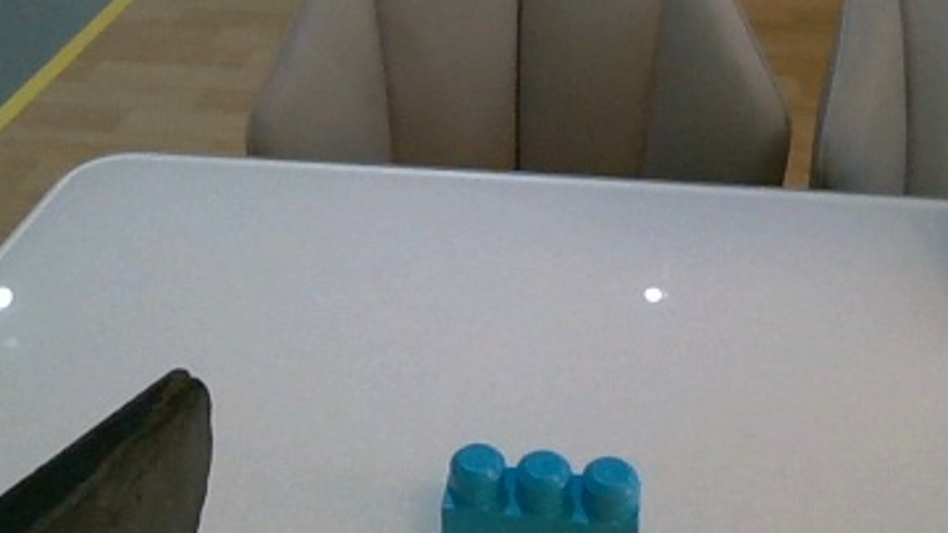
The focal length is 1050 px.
Need the vertical delta between the gripper's pointing axis and the blue plastic brick seen at 531,515 in end-effector coordinates. Give it in cm.
31.1 down
Left/right offset of the blue plastic brick seen at 531,515 with respect to the end effector? Give it in cm.
1.1 left
Estimate how much forward motion is left before the fingertips draw even with the blue plastic brick seen at 531,515. Give it in cm.
27.6
